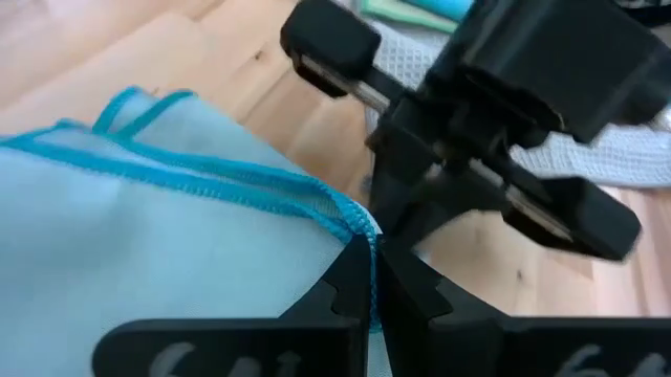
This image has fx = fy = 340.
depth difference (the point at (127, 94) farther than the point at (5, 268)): 5.7 cm.
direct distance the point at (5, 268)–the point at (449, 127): 19.2 cm.
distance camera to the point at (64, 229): 14.5 cm.
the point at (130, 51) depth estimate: 21.6 cm.
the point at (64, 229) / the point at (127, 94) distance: 8.4 cm.
